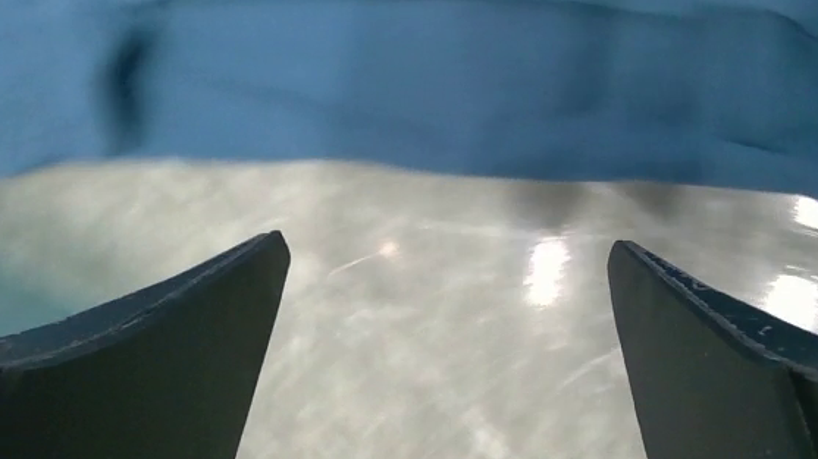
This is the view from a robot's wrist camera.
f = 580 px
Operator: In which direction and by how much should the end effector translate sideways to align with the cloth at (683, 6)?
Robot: 8.7 cm to the right
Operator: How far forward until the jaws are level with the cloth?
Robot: 11.1 cm
